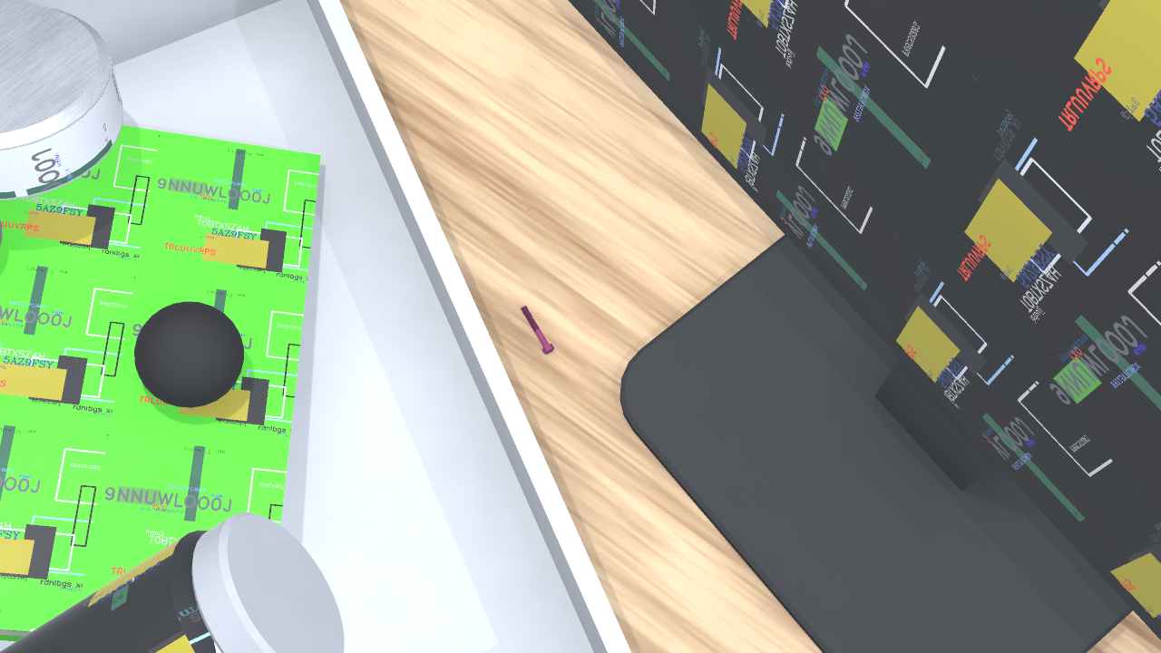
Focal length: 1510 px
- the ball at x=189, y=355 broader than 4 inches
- No.
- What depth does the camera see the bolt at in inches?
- Around 26.9 inches.
